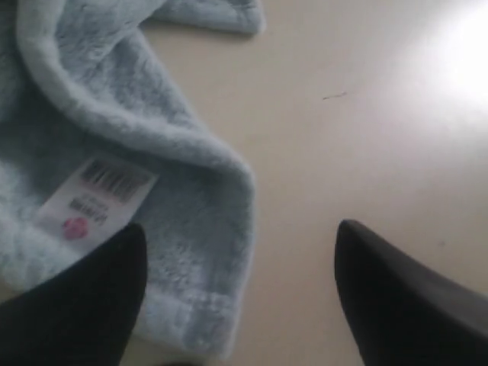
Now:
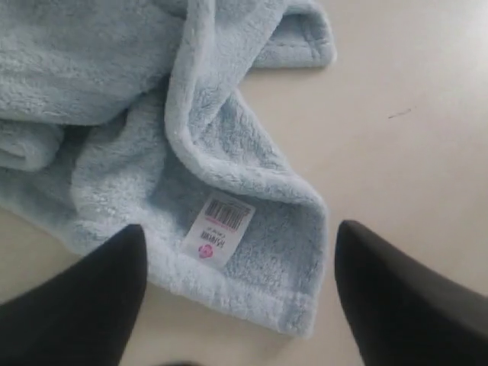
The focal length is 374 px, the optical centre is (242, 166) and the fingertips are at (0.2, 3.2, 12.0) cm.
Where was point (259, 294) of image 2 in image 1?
[158, 294]
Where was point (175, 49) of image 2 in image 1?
out of view
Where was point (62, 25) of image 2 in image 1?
out of view
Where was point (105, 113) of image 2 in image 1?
out of view
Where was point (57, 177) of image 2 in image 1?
out of view
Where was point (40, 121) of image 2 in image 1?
out of view
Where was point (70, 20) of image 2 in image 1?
out of view
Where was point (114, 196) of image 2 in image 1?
out of view
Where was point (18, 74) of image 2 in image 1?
out of view
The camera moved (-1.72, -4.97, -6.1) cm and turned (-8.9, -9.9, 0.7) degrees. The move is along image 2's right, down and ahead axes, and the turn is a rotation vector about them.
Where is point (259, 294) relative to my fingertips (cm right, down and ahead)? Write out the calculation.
In image 1: (158, 294)
Lens distortion: small
Without the rotation = (158, 294) rotated by (8.9, 9.9, -0.7) degrees = (227, 230)
Parallax in y = 230 − 294 = -64 px
Pixels from centre = 230 − 166 = 64 px
Depth = (focal length × move down − pixels from centre × move ahead) / parallax = (374 × (-4.97) − 64 × (-6.1)) / (-64) = (-1858.78 − (-390.4)) / (-64) = -1468.38 / (-64) = 22.9 cm
Right of the camera = (x − centre x) × depth / focal length = (259 − 242) × 22.9 / 374 = 1.0 cm
Down from the camera = (y − centre y) × depth / focal length = (294 − 166) × 22.9 / 374 = 7.8 cm
From the fingertips = (right, down, depth) − fingertips = (1.0, 7.8, 22.9) − (0.2, 3.2, 12.0) = (0.8, 4.6, 10.9) cm
Between the fingers? no
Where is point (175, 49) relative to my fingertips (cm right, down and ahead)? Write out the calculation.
In image 1: out of view, so can't triangulate
Depth ≈ 20.3 cm
Right of the camera = (x − centre x) × depth / focal length = (175 − 242) × 20.3 / 374 = -3.6 cm
Down from the camera = (y − centre y) × depth / focal length = (49 − 166) × 20.3 / 374 = -6.4 cm
From the fingertips = (right, down, depth) − fingertips = (-3.6, -6.4, 20.3) − (0.2, 3.2, 12.0) = (-3.8, -9.6, 8.3) cm
Between the fingers? no
